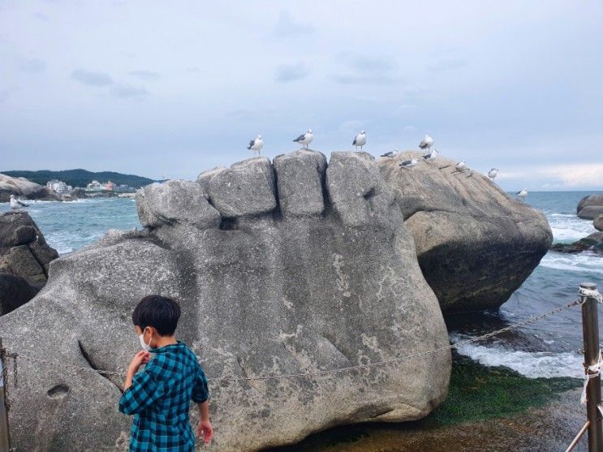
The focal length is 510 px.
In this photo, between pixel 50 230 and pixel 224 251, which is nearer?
pixel 224 251

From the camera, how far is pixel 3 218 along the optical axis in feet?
54.4

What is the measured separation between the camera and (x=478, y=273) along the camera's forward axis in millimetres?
12453

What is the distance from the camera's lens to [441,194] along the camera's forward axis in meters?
11.8

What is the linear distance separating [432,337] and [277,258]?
8.77 feet

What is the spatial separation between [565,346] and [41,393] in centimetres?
1071

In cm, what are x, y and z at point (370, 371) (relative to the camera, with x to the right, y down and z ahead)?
(101, 212, 740)

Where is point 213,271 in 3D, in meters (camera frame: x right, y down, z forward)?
(-1.29, 0.66, 7.42)

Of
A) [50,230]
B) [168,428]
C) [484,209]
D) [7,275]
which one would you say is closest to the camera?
[168,428]

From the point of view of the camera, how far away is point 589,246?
95.6 ft

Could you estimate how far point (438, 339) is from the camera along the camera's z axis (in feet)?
25.8

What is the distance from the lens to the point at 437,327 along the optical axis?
793 cm

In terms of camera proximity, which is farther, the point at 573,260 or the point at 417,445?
the point at 573,260

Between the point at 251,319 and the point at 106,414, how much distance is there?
7.24 ft

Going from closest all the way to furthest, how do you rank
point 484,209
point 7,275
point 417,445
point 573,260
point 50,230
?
point 417,445 < point 7,275 < point 484,209 < point 573,260 < point 50,230

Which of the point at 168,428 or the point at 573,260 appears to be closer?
the point at 168,428

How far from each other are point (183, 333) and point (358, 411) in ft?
8.84

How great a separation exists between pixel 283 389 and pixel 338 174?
3.64 m

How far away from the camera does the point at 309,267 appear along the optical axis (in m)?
7.90

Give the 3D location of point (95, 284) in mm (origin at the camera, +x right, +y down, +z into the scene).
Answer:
(-2811, 797, 6922)

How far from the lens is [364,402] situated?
7203 mm

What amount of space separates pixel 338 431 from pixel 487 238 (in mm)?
6273

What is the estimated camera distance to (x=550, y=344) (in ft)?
38.5
